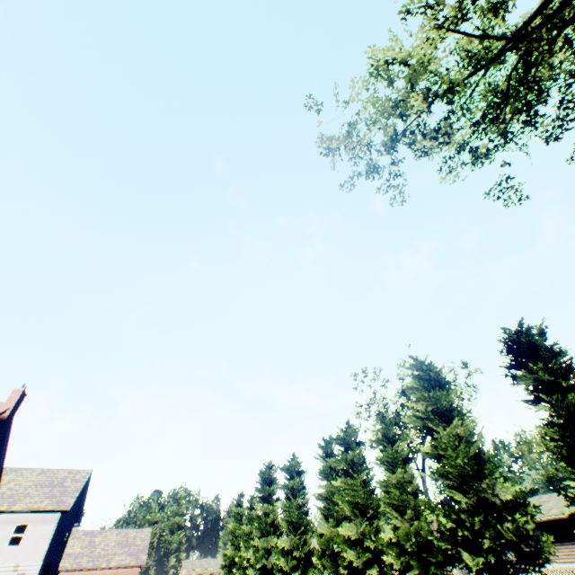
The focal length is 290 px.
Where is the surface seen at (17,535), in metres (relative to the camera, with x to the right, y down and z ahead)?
(-25.68, 23.63, 27.34)

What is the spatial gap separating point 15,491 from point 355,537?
32.1 meters

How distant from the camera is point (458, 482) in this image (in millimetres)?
17203

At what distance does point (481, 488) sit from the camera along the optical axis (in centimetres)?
1630

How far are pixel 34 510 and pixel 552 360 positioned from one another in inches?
1644

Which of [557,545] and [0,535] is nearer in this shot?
[0,535]

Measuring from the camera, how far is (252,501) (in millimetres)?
44844

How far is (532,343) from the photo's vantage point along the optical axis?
16031 millimetres

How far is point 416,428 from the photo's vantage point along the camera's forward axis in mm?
42562

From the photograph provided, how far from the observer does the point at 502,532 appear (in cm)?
1474

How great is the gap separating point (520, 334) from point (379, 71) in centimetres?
1569

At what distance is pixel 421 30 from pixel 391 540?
27841 millimetres

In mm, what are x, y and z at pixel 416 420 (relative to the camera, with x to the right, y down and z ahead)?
(9039, 9291, 20156)

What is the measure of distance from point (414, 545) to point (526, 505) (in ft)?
25.1

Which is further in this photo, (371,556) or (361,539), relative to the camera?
(361,539)

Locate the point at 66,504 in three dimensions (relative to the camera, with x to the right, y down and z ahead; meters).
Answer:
(-21.17, 20.74, 27.48)

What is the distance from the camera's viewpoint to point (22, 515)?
2583 cm

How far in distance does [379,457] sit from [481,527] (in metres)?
8.23

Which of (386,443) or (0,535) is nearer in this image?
(386,443)

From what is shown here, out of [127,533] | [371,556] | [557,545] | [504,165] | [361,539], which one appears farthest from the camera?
[127,533]

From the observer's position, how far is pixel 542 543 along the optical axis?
14.6m

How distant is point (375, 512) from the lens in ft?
76.6

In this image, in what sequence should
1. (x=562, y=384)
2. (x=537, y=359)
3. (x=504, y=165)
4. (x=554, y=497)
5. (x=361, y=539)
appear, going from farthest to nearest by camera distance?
(x=554, y=497), (x=361, y=539), (x=537, y=359), (x=562, y=384), (x=504, y=165)
